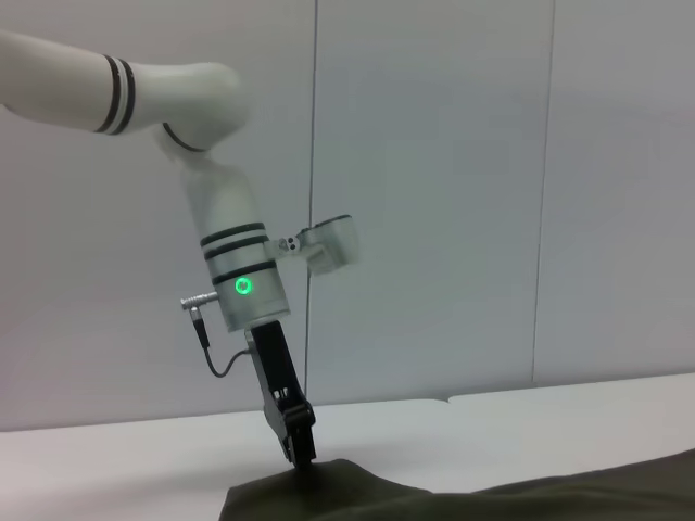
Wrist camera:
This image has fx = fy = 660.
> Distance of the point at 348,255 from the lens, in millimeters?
I'd say 599 mm.
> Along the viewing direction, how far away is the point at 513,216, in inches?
It's about 40.7 in away.
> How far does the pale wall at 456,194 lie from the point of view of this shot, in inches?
Looks like 38.8 in.
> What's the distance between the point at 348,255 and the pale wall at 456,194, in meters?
0.428 m
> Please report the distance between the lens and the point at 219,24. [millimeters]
Around 819 mm.
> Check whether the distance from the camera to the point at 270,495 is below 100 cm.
Yes
